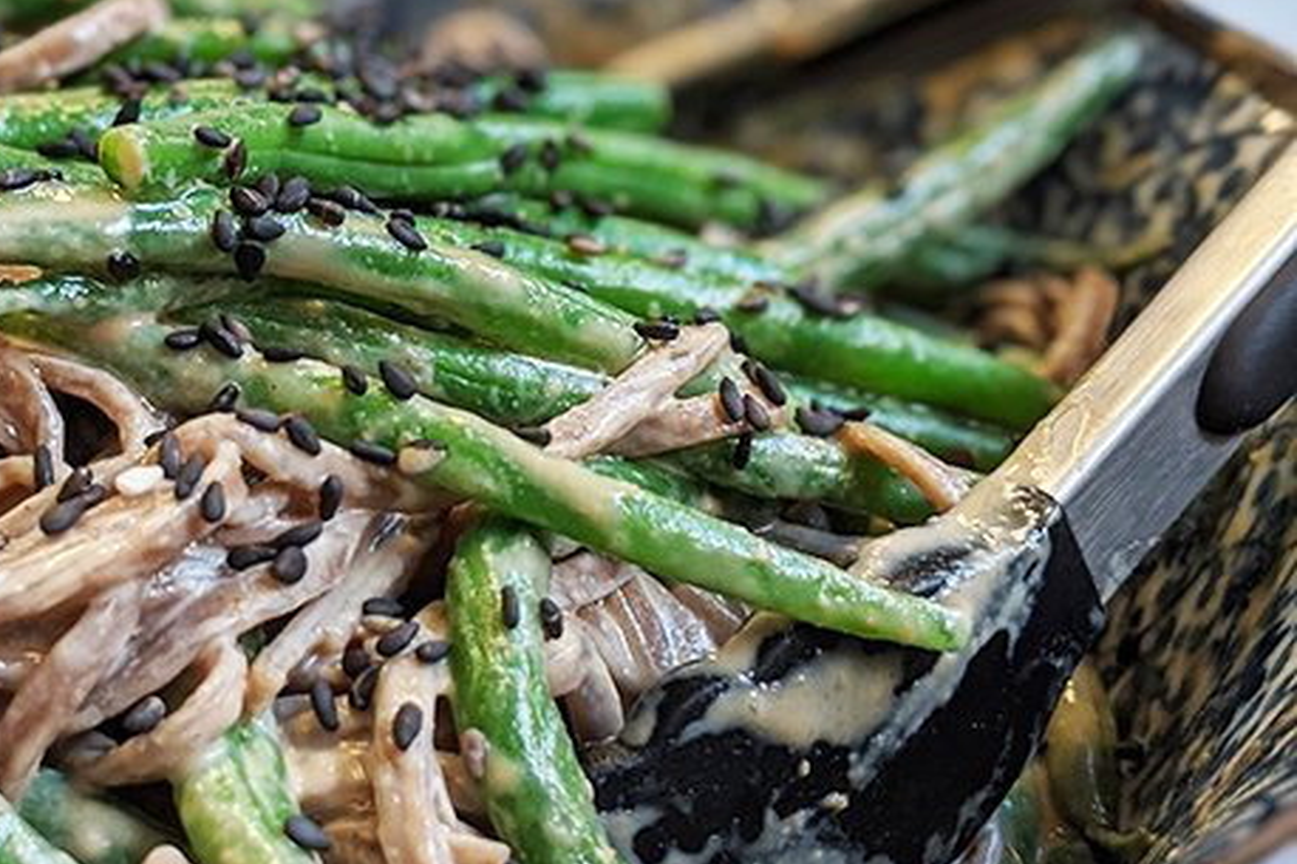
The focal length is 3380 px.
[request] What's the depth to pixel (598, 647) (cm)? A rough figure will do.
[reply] Its depth is about 33 cm.
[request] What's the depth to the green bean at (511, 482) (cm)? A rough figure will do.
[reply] Its depth is about 32 cm.
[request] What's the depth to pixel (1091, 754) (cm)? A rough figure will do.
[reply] Its depth is about 36 cm.
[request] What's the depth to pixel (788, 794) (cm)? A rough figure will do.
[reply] Its depth is about 32 cm.
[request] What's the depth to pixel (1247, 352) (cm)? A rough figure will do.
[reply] Its depth is about 34 cm.
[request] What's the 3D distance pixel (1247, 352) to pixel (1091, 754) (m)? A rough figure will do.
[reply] About 0.05 m.
